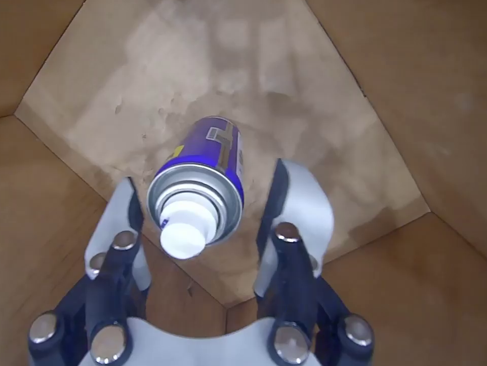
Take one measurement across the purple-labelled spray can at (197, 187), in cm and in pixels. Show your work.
True size ≈ 4.1 cm
Edge pixels: (148, 188), (242, 187)
Size in the image = sqrt((242 - 148)^2 + (188 - 187)^2) = 94 px
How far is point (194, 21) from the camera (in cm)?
16.6
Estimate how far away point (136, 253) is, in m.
0.084
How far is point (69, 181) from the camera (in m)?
0.213
